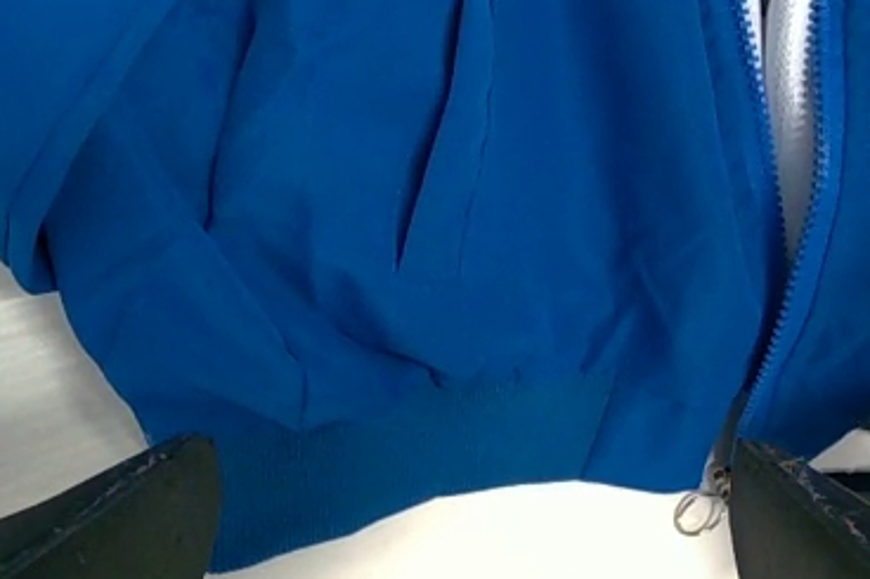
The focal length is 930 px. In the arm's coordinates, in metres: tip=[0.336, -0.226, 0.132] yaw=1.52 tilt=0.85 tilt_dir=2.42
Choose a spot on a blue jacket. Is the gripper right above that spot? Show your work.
Blue jacket: pixel (391, 168)
Going straight down, the gripper lands at: (287, 357)
Offset right in the image ≈ 0.027 m
Offset up in the image ≈ 0.040 m
Image right, in the arm's axes = (cos(yaw), sin(yaw)) = (cos(1.52), sin(1.52)) = (0.051, 0.999)
Image up, in the arm's axes = (-sin(yaw), cos(yaw)) = (-0.999, 0.051)
Move = offset right × image right + offset up × image up = 0.027 × (0.051, 0.999) + 0.040 × (-0.999, 0.051) = (-0.039, 0.029) m
Goal = tip + move = (0.336, -0.226) + (-0.039, 0.029) = (0.297, -0.197) m
Length of the move = √((-0.039)² + 0.029²) = 0.049 m
Lined up (within 0.02 m)? 0.049 ≥ 0.02, so no
